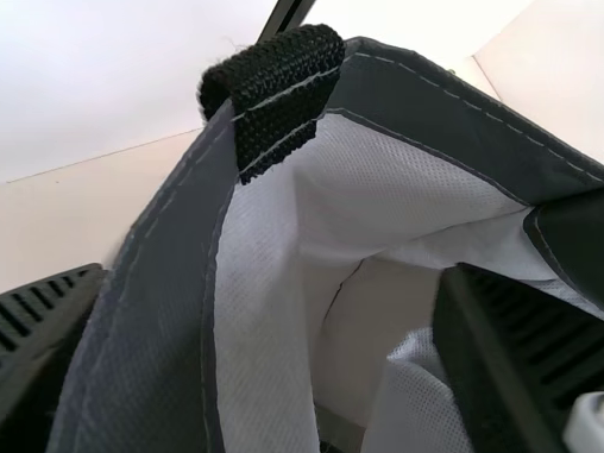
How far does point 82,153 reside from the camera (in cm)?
39.8

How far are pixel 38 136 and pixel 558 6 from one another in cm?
67.3

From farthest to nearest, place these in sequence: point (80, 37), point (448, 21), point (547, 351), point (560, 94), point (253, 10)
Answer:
1. point (560, 94)
2. point (448, 21)
3. point (253, 10)
4. point (80, 37)
5. point (547, 351)

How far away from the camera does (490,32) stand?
70.4cm

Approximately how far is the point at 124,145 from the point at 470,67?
1.882ft

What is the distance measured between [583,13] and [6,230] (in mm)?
726

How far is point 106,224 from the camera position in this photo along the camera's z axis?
39.8 centimetres

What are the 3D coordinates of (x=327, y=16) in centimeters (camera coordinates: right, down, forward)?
(2.3, -18.7, 41.4)

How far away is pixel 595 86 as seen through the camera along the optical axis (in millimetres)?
645

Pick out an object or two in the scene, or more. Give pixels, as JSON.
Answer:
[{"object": "bag wall", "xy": [156, 350]}]

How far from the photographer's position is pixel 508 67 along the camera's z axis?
0.73 metres

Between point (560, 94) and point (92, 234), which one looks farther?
point (560, 94)

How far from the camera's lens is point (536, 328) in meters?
0.09

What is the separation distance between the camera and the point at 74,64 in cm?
29.7

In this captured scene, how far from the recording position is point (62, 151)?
37.7 cm

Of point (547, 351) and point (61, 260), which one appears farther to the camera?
point (61, 260)

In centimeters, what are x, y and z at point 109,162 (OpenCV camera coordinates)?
(-17.3, -5.8, 42.0)

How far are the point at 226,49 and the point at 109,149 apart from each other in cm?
13.9
